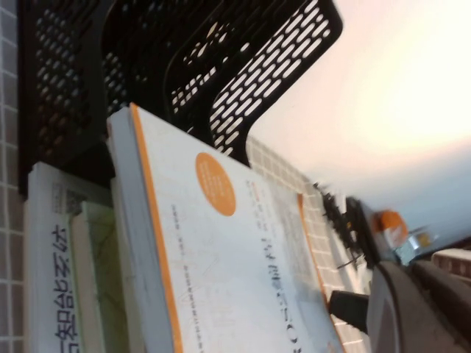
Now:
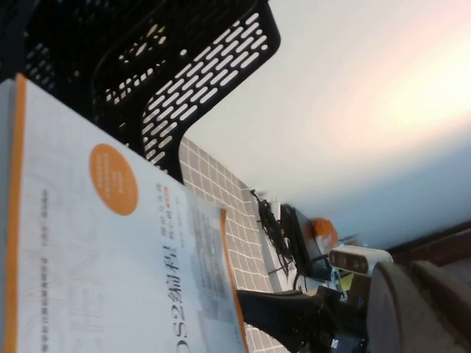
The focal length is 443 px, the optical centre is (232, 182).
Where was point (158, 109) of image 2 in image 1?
[223, 107]
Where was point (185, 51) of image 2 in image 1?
[247, 45]
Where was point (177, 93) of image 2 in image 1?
[241, 89]
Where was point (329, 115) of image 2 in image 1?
[394, 100]
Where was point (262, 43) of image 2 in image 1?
[324, 28]
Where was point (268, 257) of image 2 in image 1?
[336, 250]
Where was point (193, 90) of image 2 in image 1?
[256, 84]
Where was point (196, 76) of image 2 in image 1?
[259, 69]
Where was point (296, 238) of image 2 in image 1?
[364, 231]
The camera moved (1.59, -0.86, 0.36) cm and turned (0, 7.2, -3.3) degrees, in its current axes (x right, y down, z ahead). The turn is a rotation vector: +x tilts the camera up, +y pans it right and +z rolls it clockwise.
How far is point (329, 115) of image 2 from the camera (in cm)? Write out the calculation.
Same point in image 1: (394, 100)
Lens distortion: small
Corrected for the turn = (394, 100) rotated by (0, -7.2, 3.3) degrees = (338, 111)
Disparity in x = 338 − 329 = 9 px, too small to triangulate
Depth ≈ 93.2 cm
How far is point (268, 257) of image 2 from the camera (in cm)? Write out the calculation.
Same point in image 1: (336, 250)
Lens distortion: small
Corrected for the turn = (336, 250) rotated by (0, -7.2, 3.3) degrees = (275, 253)
Disparity in x = 275 − 268 = 7 px, too small to triangulate
Depth ≈ 118.8 cm
